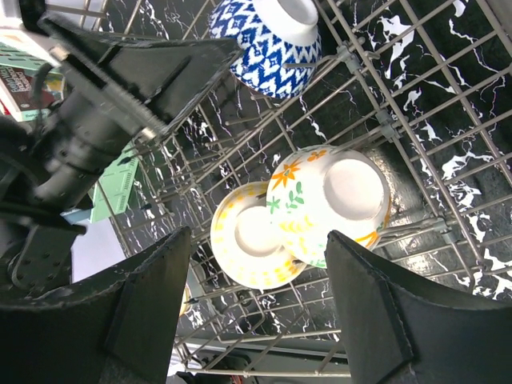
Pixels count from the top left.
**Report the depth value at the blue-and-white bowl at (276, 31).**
0.261 m.

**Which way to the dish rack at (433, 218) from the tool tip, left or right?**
Right.

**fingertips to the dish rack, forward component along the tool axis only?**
0.100 m.

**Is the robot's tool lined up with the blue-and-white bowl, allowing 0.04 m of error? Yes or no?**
Yes.

